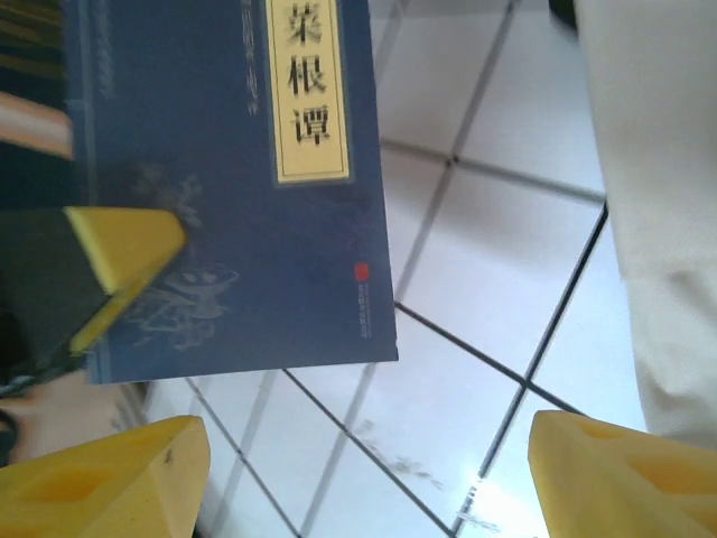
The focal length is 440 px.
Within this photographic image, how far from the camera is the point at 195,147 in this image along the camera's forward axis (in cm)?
18.6

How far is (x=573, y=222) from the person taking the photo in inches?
8.88

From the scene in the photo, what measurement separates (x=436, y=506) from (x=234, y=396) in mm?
234

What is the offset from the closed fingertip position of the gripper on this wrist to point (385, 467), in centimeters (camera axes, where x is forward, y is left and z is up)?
(19.5, -1.6, -9.3)

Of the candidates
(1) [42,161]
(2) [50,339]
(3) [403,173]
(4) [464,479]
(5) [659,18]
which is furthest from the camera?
(1) [42,161]

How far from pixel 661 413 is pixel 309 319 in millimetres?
150

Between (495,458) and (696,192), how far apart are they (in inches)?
6.24

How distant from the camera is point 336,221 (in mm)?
184

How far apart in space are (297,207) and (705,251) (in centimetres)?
16.1

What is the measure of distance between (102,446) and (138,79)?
0.167m

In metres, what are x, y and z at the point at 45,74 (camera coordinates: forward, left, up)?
(0.436, 0.311, 0.198)

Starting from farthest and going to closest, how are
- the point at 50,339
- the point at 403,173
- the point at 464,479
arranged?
the point at 403,173 → the point at 464,479 → the point at 50,339

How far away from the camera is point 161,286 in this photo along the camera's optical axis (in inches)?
7.23

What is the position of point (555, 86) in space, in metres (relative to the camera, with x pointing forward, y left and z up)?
(0.241, -0.108, 0.103)

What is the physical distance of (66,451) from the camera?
7.4 cm

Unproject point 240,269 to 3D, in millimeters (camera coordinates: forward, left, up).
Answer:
(184, 49, 2)

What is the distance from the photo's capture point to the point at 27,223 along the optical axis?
0.159m

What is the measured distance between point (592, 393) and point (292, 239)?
0.517ft

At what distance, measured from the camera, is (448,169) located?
0.284 metres

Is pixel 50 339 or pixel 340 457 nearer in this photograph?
pixel 50 339

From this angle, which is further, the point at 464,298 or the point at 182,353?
the point at 464,298

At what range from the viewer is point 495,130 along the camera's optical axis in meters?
0.264

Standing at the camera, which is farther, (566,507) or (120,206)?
(120,206)

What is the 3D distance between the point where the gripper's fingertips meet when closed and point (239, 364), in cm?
10.2

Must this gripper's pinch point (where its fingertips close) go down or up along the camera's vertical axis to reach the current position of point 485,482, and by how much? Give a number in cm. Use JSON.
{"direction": "down", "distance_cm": 7.9}

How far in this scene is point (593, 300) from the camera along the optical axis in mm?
214

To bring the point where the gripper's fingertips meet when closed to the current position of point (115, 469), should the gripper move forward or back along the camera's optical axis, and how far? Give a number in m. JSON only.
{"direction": "back", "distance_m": 0.025}
